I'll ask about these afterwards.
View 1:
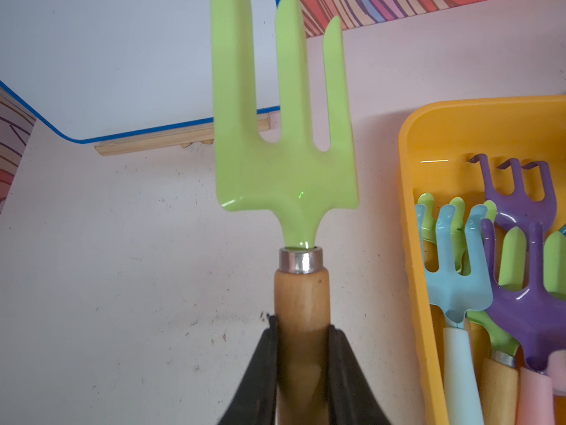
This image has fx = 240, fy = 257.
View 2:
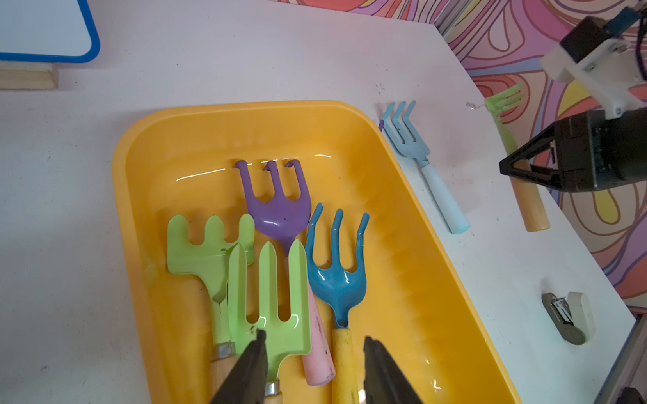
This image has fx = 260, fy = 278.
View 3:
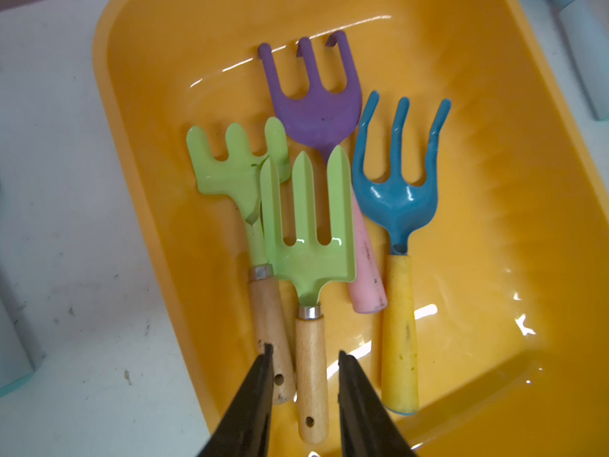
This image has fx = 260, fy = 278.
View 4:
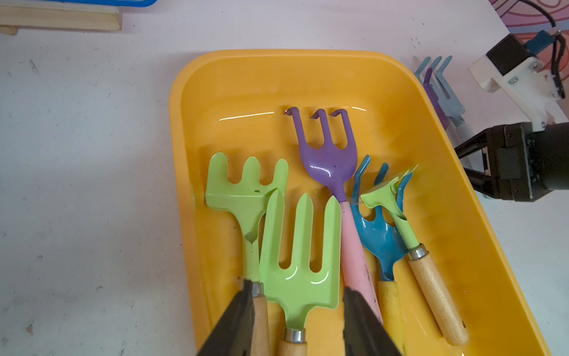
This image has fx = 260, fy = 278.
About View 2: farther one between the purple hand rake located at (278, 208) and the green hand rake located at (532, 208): the green hand rake
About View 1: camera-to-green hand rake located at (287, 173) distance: 3.3 inches
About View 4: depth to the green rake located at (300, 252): 9.3 inches
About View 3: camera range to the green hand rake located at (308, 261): 7.5 inches
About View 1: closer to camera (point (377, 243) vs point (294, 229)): point (294, 229)
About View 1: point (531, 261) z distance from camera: 7.8 inches
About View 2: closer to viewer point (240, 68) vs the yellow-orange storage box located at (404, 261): the yellow-orange storage box located at (404, 261)
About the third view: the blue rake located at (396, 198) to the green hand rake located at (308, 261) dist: 3.4 inches
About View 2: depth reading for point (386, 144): 11.8 inches
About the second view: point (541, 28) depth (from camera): 22.1 inches
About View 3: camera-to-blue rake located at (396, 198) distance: 8.1 inches
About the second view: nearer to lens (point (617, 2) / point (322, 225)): point (322, 225)
